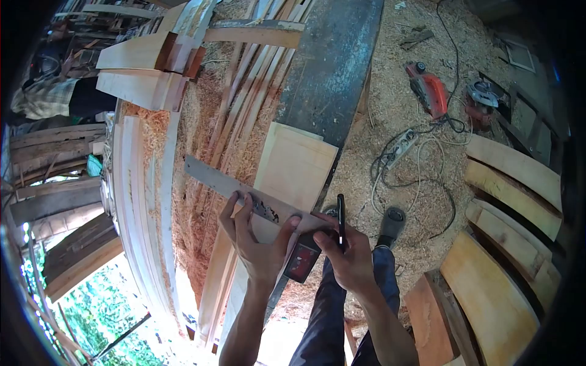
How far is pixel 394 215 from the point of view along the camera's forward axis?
0.734m

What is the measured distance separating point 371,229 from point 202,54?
3.173ft

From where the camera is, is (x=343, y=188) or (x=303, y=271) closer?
(x=303, y=271)

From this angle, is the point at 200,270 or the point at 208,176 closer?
the point at 208,176

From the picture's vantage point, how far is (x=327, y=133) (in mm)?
286

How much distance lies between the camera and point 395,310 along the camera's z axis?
16.36 inches

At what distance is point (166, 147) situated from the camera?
453 millimetres

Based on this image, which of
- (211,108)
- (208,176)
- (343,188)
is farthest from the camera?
(211,108)

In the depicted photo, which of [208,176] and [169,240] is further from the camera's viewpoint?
[169,240]

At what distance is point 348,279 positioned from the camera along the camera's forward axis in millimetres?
216

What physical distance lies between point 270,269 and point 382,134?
2.383 ft

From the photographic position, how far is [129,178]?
0.442 m

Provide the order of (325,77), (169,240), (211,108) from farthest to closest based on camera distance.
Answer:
1. (211,108)
2. (169,240)
3. (325,77)

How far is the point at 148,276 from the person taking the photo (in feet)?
1.900

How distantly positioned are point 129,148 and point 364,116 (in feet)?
2.926

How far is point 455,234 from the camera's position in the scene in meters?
0.635

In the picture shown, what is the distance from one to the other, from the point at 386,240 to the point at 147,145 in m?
1.005

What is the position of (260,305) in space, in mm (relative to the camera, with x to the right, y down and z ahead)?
(-46, 198, 256)

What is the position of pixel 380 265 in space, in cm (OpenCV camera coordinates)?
(35.4, 31.3, 61.0)

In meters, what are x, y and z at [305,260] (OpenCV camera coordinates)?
(0.028, 0.122, 0.280)

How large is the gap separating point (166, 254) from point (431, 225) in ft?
3.828

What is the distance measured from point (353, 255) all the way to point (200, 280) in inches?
41.27

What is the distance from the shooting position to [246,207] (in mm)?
276
